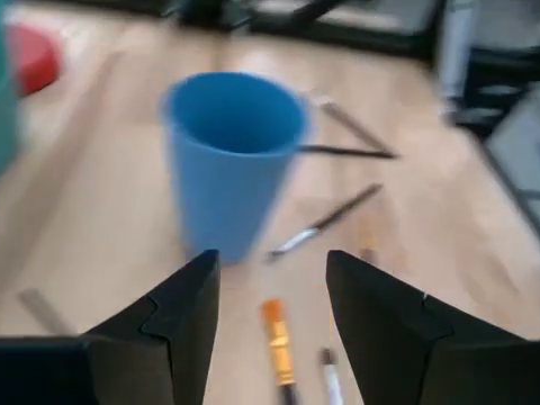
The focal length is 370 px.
Question: Would you say the cup is left or right of the gripper? Use a full sentence.
Answer: From the hand's current position, the cup is to the left.

Question: my fingertips and the orange-ferruled brush, less than 70 millimeters apart? True or false?
Answer: False.

Question: What is the depth gap between the gripper fingertips and the cup, along the approach direction only? Use a full sentence.
Answer: The approach-axis offset between the TCP and the cup is 84 millimeters.

